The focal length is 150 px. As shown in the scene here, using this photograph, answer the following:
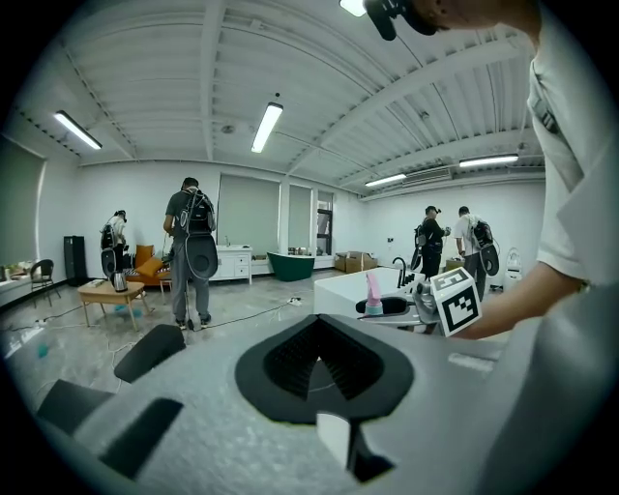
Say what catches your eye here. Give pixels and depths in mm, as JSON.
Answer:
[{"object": "bottle", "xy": [373, 295], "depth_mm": 233}]

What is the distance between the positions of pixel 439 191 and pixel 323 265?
4.114 m

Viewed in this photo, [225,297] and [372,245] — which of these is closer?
[225,297]

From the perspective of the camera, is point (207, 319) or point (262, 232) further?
point (262, 232)

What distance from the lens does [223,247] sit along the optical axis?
282.9 centimetres

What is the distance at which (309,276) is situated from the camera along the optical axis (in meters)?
3.740

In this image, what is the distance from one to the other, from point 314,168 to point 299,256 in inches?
96.41

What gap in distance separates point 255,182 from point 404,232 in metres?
4.645

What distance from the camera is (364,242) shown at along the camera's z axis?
5393 millimetres

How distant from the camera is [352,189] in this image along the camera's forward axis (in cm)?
470.9

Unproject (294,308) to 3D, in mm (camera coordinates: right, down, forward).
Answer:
(-292, 958, 2077)

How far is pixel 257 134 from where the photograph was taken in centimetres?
182.0

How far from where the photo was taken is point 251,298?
2318mm

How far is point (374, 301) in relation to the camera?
0.760 ft

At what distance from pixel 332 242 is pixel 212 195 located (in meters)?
3.748

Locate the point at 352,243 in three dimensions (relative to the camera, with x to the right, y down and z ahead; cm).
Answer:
(138.7, -7.9, 513.5)

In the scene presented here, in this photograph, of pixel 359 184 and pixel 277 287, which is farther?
pixel 359 184

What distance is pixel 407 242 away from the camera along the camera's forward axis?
13.525 ft
